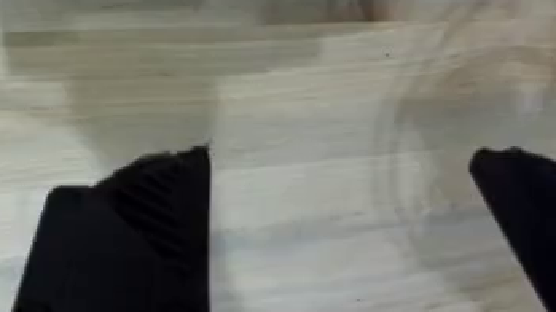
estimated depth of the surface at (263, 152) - 0.352 meters.
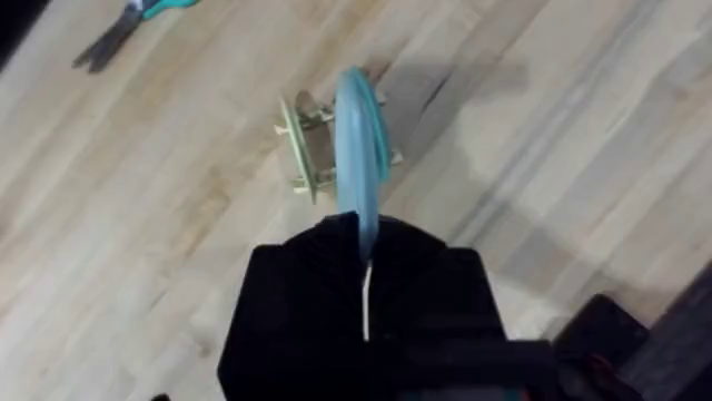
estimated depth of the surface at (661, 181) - 0.443 meters.
